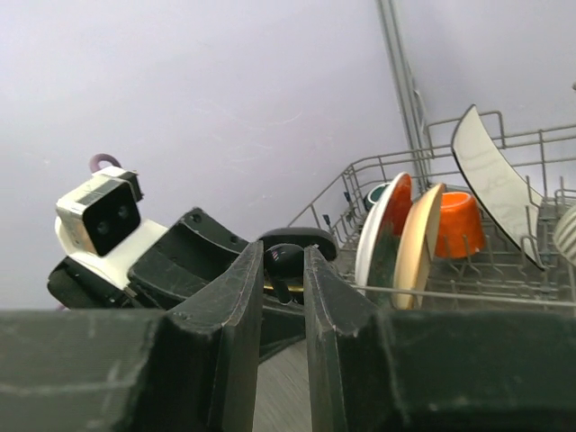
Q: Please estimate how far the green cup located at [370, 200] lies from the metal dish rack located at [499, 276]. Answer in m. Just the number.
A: 0.254
